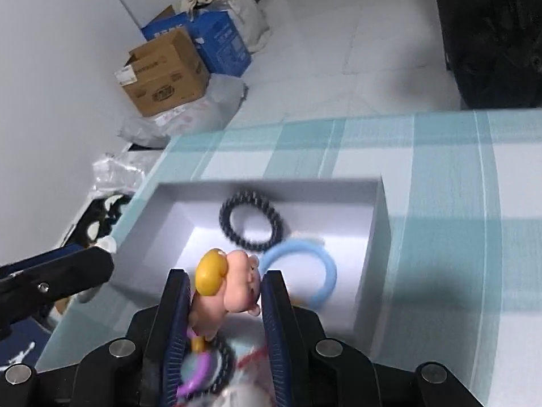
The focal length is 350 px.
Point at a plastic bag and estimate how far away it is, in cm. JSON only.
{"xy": [207, 114], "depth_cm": 117.0}
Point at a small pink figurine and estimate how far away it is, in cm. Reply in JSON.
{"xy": [225, 281], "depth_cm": 11.4}
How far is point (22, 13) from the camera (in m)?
0.903
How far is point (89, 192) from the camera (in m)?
1.185
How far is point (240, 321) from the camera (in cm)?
18.3
